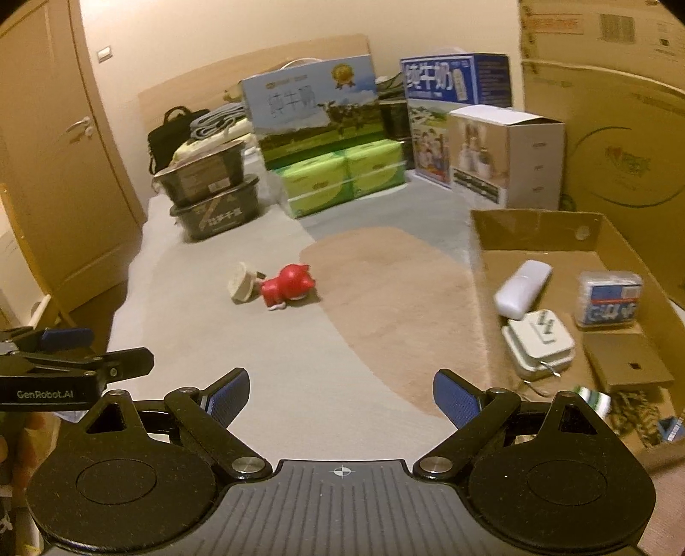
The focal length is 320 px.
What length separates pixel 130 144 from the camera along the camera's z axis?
1279 mm

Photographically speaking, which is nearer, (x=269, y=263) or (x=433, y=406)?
(x=433, y=406)

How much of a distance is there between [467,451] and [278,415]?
248 millimetres

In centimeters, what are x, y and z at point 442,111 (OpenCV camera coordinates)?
(18.7, -33.9, 49.9)

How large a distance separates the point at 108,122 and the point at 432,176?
1639 millimetres

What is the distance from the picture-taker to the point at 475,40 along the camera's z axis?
35.60 inches

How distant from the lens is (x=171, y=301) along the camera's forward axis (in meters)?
0.47

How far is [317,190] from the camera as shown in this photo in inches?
22.96

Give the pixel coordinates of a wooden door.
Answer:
(56, 150)

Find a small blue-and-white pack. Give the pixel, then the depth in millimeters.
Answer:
(610,300), 244 millimeters

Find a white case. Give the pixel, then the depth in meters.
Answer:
[522, 289], 0.292 meters

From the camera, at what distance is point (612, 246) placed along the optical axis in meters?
0.31

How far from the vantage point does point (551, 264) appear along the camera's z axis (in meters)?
0.36

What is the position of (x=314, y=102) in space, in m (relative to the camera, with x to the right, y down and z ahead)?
(-0.051, -0.378, 0.543)

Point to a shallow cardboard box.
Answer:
[480, 265]

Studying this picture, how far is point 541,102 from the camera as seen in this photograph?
346mm

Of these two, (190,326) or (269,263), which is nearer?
(190,326)

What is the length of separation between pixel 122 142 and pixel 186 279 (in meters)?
1.38

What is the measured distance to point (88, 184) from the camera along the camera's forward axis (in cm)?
127.0

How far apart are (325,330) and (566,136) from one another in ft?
1.44

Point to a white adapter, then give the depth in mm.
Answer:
(540, 340), 247 mm
